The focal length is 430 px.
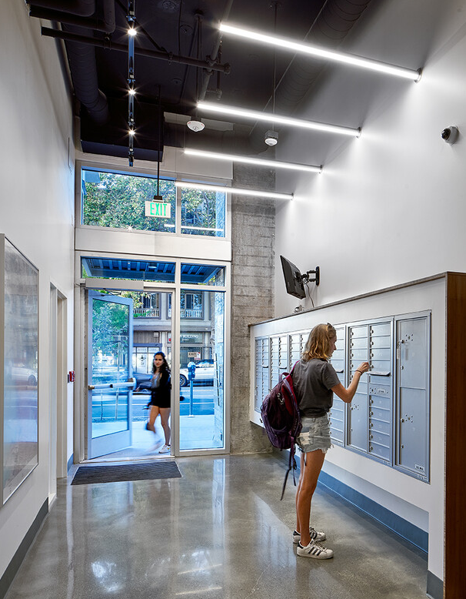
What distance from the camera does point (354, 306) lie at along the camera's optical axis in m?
3.55

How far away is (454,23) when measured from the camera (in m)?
3.00

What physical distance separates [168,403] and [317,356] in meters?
3.41

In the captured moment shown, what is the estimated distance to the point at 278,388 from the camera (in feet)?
10.2

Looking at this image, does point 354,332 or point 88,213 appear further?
point 88,213

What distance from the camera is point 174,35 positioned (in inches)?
179

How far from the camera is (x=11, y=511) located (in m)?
2.54

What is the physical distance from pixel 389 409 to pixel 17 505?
2.50 meters

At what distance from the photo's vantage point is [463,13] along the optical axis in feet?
9.60

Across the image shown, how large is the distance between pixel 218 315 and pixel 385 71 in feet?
12.6

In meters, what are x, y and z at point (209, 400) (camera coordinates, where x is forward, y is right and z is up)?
(6.48, -0.35, -1.52)

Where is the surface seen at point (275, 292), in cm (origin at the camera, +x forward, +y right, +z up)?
(621, 61, 9)

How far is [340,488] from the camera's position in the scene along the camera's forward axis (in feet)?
13.7

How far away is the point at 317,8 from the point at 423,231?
8.49 ft

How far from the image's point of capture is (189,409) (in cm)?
699

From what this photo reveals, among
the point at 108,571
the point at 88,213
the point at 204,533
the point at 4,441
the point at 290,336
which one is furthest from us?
the point at 88,213

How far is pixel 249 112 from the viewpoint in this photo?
3654mm

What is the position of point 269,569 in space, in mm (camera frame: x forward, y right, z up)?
(2755, 234, -1726)

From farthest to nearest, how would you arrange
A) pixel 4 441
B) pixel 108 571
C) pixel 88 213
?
pixel 88 213
pixel 108 571
pixel 4 441

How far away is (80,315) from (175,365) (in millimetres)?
1407

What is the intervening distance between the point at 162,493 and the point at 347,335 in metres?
2.40

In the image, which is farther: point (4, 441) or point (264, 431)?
point (264, 431)
